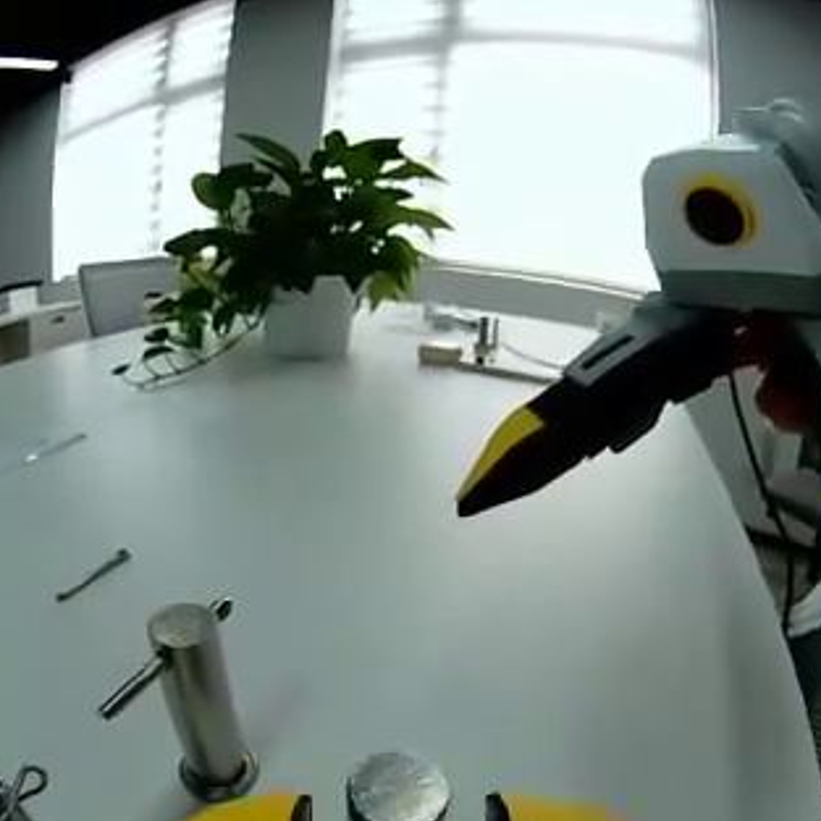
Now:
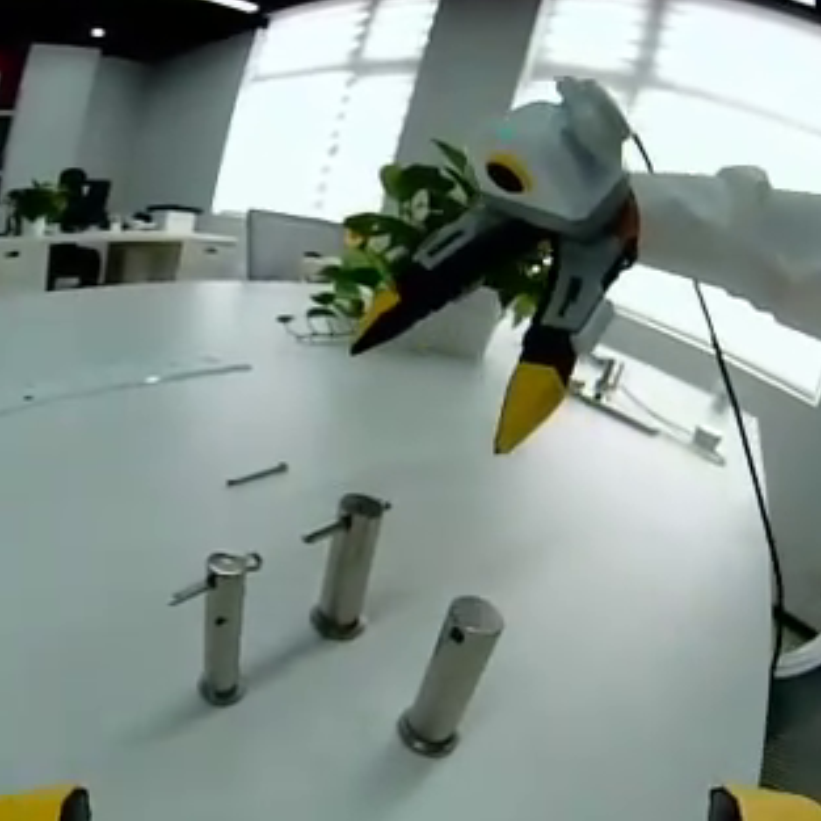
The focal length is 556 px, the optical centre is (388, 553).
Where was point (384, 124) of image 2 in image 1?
[201, 147]
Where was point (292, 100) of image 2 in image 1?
[108, 147]
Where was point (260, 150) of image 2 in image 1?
[87, 205]
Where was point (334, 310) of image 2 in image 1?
[171, 346]
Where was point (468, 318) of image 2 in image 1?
[319, 315]
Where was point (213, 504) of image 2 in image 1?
[45, 634]
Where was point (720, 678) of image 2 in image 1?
[731, 663]
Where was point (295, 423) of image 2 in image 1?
[138, 491]
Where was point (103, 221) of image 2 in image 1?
out of view
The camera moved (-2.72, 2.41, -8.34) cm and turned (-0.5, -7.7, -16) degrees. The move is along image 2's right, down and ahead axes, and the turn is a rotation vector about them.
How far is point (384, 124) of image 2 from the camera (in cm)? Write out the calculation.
In image 1: (201, 147)
Lens distortion: too large to triangulate
Depth by eye ~ 254.4 cm
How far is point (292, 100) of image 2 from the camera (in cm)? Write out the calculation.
In image 1: (108, 147)
Lens distortion: too large to triangulate
Depth by eye ~ 282.7 cm
